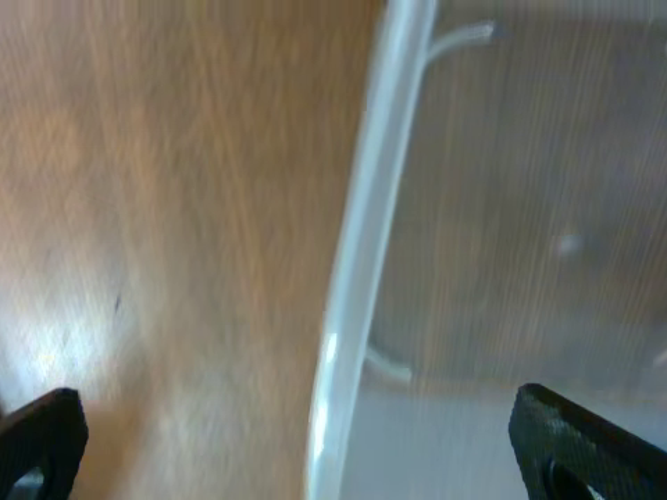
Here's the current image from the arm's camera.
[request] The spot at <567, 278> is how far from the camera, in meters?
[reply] ~0.195m
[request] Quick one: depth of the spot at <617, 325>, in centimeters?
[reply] ~20.7cm
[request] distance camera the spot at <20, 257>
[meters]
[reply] ~0.179m
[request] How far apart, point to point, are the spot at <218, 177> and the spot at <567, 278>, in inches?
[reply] ~5.9in
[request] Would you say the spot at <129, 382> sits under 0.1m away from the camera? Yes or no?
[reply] No
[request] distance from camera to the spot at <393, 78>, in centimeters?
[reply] ~15.7cm
